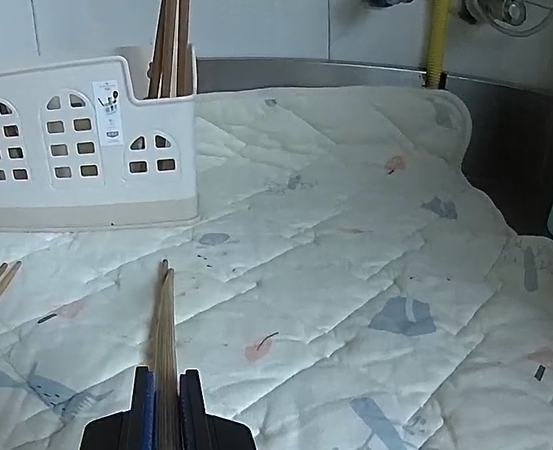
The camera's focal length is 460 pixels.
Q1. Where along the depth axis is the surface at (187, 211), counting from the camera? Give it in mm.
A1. Close to 383mm.

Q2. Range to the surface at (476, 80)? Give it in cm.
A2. 49.3cm.

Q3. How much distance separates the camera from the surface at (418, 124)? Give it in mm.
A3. Estimated at 501mm.

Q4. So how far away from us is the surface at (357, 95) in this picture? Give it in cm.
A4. The surface at (357, 95) sits about 48.7cm away.

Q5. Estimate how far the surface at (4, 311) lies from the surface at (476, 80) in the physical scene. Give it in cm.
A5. 52.9cm or so.

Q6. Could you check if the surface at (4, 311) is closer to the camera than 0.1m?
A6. Nope

